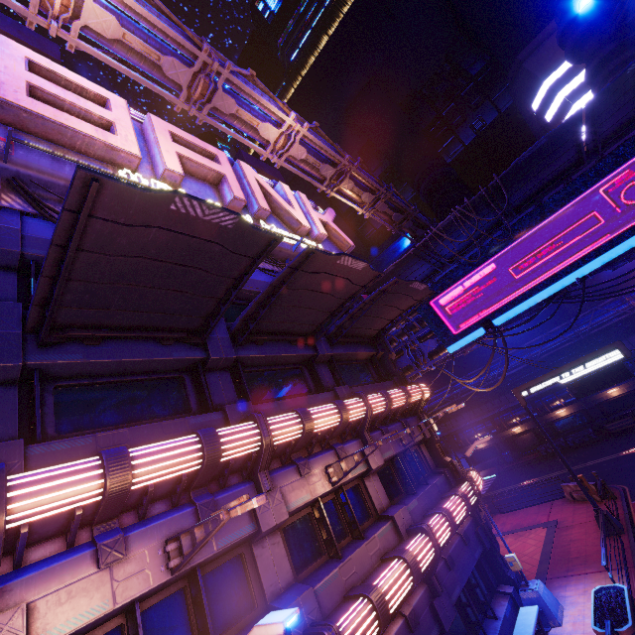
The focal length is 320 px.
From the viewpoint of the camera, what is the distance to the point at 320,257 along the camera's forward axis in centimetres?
898

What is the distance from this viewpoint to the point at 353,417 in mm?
11320

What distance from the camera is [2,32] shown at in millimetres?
14078

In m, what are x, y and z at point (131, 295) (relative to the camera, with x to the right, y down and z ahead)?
(-4.26, -0.51, 7.27)

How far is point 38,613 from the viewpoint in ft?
15.6

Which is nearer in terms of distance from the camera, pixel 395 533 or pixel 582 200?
pixel 395 533

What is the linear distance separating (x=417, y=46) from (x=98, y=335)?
83.2 m

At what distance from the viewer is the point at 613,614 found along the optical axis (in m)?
9.27

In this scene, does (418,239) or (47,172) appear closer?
(47,172)

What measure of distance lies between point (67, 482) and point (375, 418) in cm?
1019

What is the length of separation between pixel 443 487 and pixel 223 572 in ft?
33.2

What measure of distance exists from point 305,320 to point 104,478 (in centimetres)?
783

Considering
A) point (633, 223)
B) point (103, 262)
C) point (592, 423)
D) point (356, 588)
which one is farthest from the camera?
point (592, 423)

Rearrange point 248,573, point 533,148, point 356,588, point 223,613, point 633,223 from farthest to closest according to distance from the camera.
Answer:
point 633,223 > point 533,148 > point 356,588 > point 248,573 > point 223,613

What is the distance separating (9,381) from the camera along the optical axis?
636 cm

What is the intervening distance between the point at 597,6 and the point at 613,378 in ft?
66.9

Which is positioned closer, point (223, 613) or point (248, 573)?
point (223, 613)

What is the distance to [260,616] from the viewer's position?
7000 mm

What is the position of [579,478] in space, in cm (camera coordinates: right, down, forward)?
(1291, 793, 1562)

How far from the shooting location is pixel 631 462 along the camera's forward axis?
71.5 ft

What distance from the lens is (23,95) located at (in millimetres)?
8195

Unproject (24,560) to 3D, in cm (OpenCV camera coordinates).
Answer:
(-467, 386, 505)

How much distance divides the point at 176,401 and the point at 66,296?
12.4 ft
